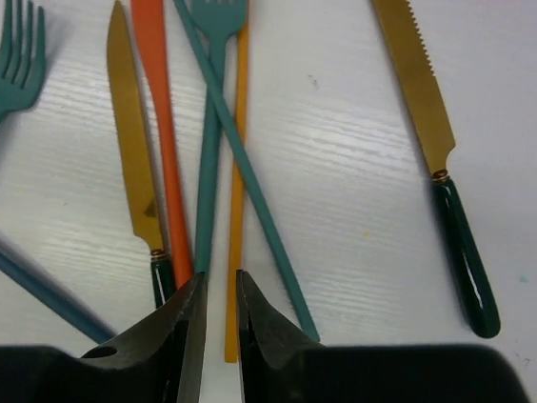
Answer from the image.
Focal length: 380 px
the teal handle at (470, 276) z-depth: 175 millimeters
